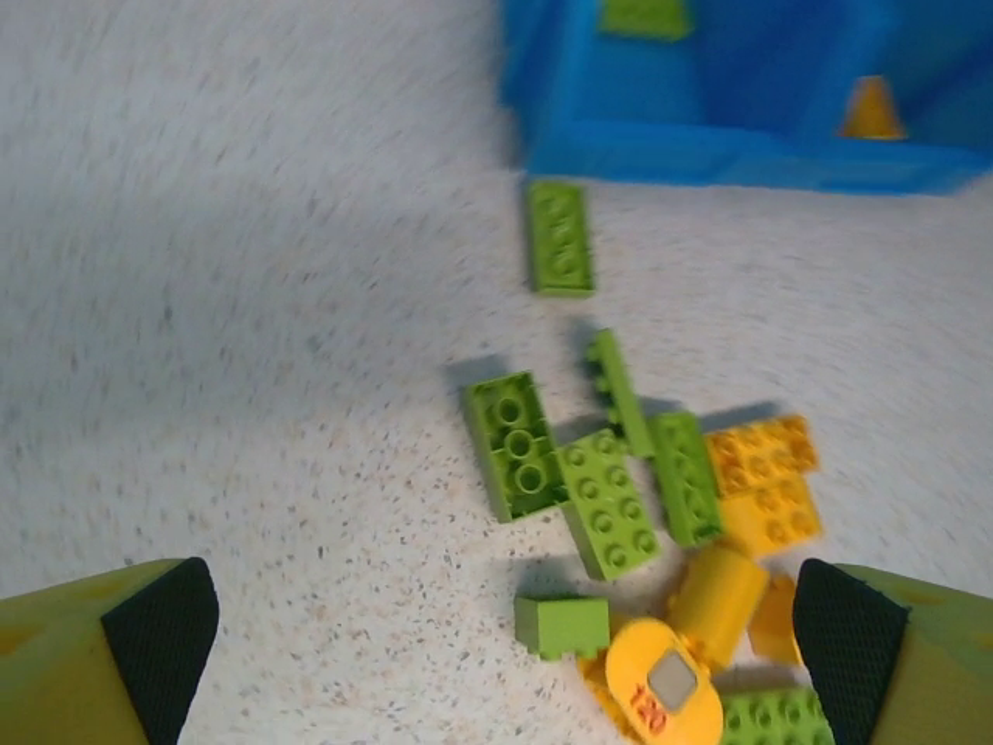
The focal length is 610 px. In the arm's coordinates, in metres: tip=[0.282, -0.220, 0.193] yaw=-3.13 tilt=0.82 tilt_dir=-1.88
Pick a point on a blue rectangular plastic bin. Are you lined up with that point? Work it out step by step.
Blue rectangular plastic bin: pixel (742, 101)
Going straight down, the gripper lands at: (371, 567)
Offset right in the image ≈ 0.192 m
Offset up in the image ≈ 0.259 m
Image right, in the arm's axes = (cos(yaw), sin(yaw)) = (cos(-3.13), sin(-3.13)) = (-1.000, -0.012)
Image up, in the arm's axes = (-sin(yaw), cos(yaw)) = (0.012, -1.000)
Move = offset right × image right + offset up × image up = 0.192 × (-1.000, -0.012) + 0.259 × (0.012, -1.000) = (-0.189, -0.261) m
Target = tip + move = (0.282, -0.220) + (-0.189, -0.261) = (0.093, -0.481) m
Length of the move = √((-0.189)² + (-0.261)²) = 0.322 m
Lined up (within 0.02 m)? 0.322 ≥ 0.02, so no
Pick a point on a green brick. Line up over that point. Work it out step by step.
Green brick: pixel (608, 520)
Going straight down, the gripper lands at: (371, 567)
Offset right in the image ≈ 0.103 m
Offset up in the image ≈ 0.021 m
Image right, in the arm's axes = (cos(yaw), sin(yaw)) = (cos(-3.13), sin(-3.13)) = (-1.000, -0.012)
Image up, in the arm's axes = (-sin(yaw), cos(yaw)) = (0.012, -1.000)
Move = offset right × image right + offset up × image up = 0.103 × (-1.000, -0.012) + 0.021 × (0.012, -1.000) = (-0.103, -0.022) m
Target = tip + move = (0.282, -0.220) + (-0.103, -0.022) = (0.179, -0.242) m
Length of the move = √((-0.103)² + (-0.022)²) = 0.105 m
Lined up before the move (within 0.02 m)? 0.105 ≥ 0.02, so no
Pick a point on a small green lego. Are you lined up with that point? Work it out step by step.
Small green lego: pixel (556, 627)
Going straight down, the gripper lands at: (371, 567)
Offset right in the image ≈ 0.072 m
Offset up in the image ≈ -0.023 m
Image right, in the arm's axes = (cos(yaw), sin(yaw)) = (cos(-3.13), sin(-3.13)) = (-1.000, -0.012)
Image up, in the arm's axes = (-sin(yaw), cos(yaw)) = (0.012, -1.000)
Move = offset right × image right + offset up × image up = 0.072 × (-1.000, -0.012) + (-0.023) × (0.012, -1.000) = (-0.072, 0.022) m
Target = tip + move = (0.282, -0.220) + (-0.072, 0.022) = (0.210, -0.198) m
Length of the move = √((-0.072)² + 0.022²) = 0.075 m
Lined up (within 0.02 m)? 0.075 ≥ 0.02, so no
